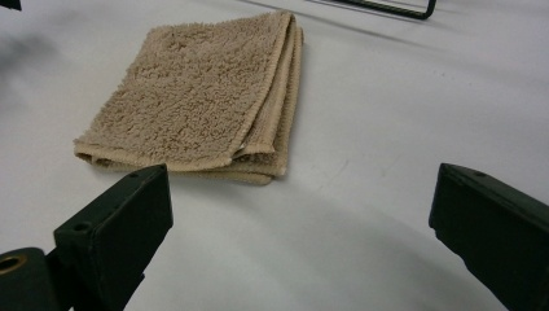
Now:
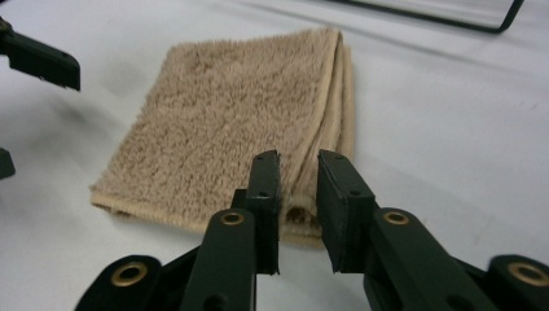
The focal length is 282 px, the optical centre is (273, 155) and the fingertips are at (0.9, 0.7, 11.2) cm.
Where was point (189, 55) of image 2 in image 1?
[166, 36]
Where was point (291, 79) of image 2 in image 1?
[249, 53]
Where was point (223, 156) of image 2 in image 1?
[187, 113]
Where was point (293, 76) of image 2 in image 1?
[250, 50]
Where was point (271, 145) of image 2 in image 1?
[228, 104]
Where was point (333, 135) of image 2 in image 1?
[279, 97]
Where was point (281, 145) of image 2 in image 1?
[236, 104]
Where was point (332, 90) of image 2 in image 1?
[281, 61]
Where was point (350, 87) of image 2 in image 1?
[298, 60]
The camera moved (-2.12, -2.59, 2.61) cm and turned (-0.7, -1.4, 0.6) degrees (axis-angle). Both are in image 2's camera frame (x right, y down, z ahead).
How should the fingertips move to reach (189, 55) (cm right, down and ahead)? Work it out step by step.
In image 1: (166, 36)
Lens distortion: small
Without the rotation = (166, 36) rotated by (0.7, 1.4, -0.6) degrees = (172, 34)
Parallax in y = 34 - 55 = -21 px
Pixels from centre = 34 - 155 = -121 px
Depth = (focal length · move down - pixels from centre · move ahead) / parallax = (282 · (-2.59) - (-121) · 2.61) / (-21) = (-730.38 - (-315.81)) / (-21) = -414.57 / (-21) = 19.7 cm
Right of the camera = (x - centre x) · depth / focal length = (189 - 273) · 19.7 / 282 = -5.9 cm
Down from the camera = (y - centre y) · depth / focal length = (55 - 155) · 19.7 / 282 = -7.0 cm
Offset = (right, down, depth) - fingertips = (-5.9, -7.0, 19.7) - (0.9, 0.7, 11.2) = (-6.8, -7.7, 8.5) cm
Between the fingers? no
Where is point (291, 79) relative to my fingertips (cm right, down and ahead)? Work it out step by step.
In image 1: (249, 53)
Lens distortion: small
Without the rotation = (249, 53) rotated by (0.7, 1.4, -0.6) degrees = (255, 49)
Parallax in x = 255 - 291 = -36 px
Pixels from centre = 255 - 273 = -18 px
Depth = (focal length · move right - pixels from centre · move ahead) / parallax = (282 · (-2.12) - (-18) · 2.61) / (-36) = (-597.84 - (-46.98)) / (-36) = -550.86 / (-36) = 15.3 cm
Right of the camera = (x - centre x) · depth / focal length = (291 - 273) · 15.3 / 282 = 1.0 cm
Down from the camera = (y - centre y) · depth / focal length = (79 - 155) · 15.3 / 282 = -4.1 cm
Offset = (right, down, depth) - fingertips = (1.0, -4.1, 15.3) - (0.9, 0.7, 11.2) = (0.1, -4.8, 4.1) cm
Between the fingers? no
